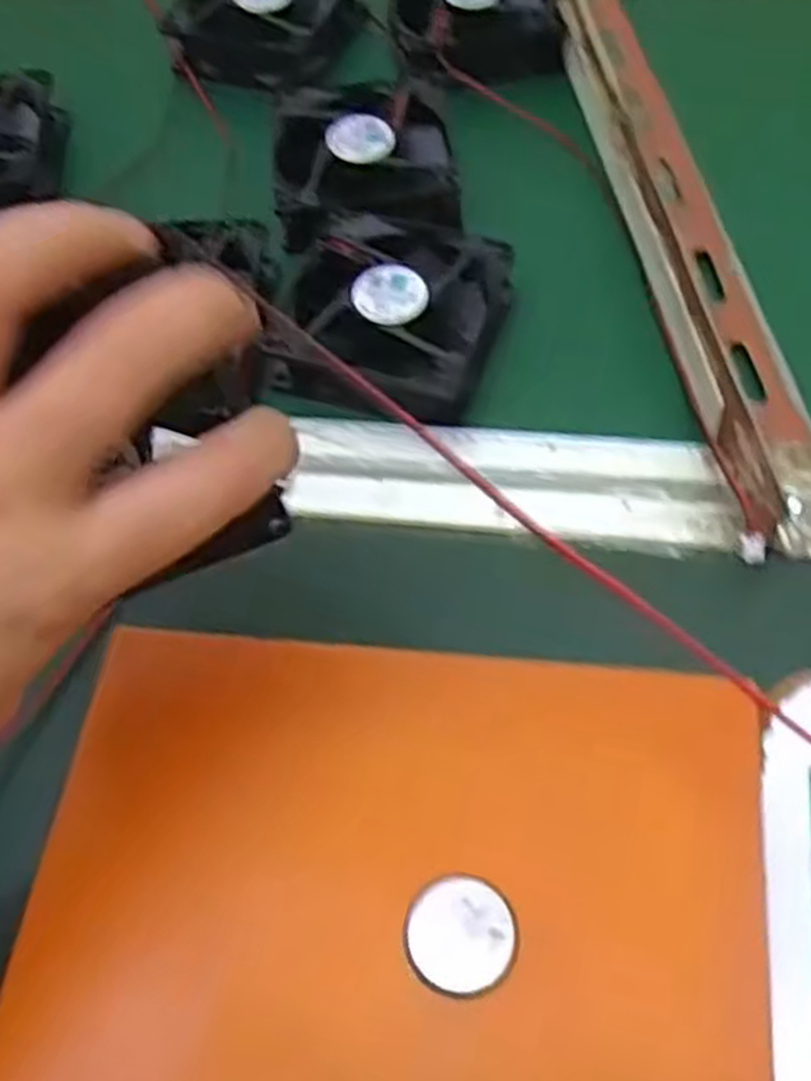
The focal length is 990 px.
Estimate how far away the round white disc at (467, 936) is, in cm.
26.5
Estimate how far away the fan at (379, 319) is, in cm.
39.4
